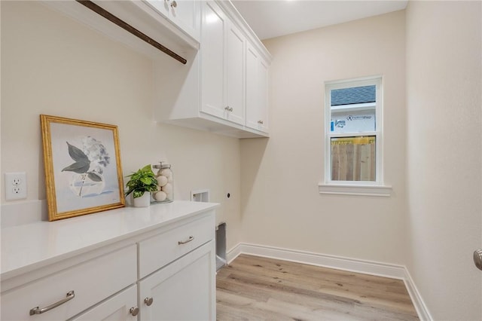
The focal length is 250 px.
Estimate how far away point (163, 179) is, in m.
1.646
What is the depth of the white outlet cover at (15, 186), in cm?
104.1
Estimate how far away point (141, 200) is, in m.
1.476
